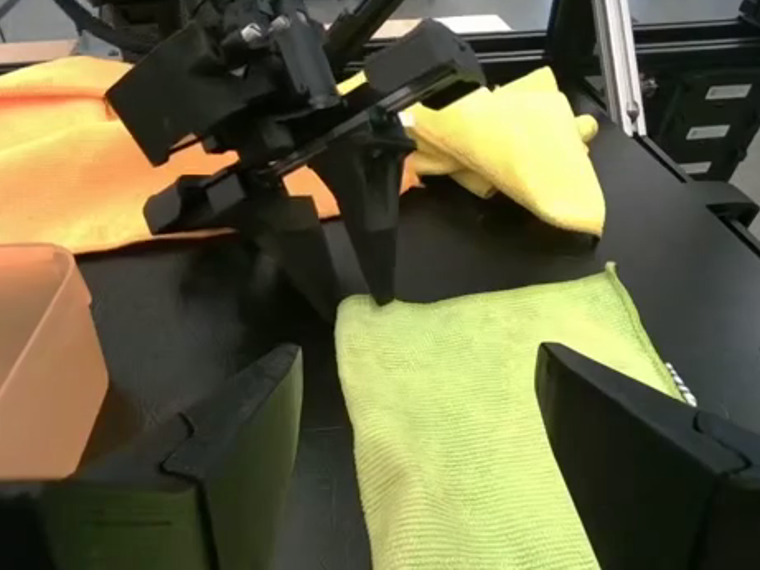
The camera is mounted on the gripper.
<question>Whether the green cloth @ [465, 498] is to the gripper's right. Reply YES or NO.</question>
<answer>YES</answer>
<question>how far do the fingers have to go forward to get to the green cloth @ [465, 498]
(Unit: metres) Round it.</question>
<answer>0.06 m</answer>
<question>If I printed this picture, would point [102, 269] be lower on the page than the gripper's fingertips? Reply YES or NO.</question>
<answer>NO</answer>
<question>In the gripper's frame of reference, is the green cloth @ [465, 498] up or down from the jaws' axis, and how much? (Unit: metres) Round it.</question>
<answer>0.09 m down</answer>
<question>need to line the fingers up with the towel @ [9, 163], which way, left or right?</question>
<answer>left</answer>
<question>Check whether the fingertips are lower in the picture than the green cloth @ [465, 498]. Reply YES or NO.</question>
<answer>NO</answer>
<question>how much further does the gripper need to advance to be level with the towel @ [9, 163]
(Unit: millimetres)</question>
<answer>221 mm</answer>
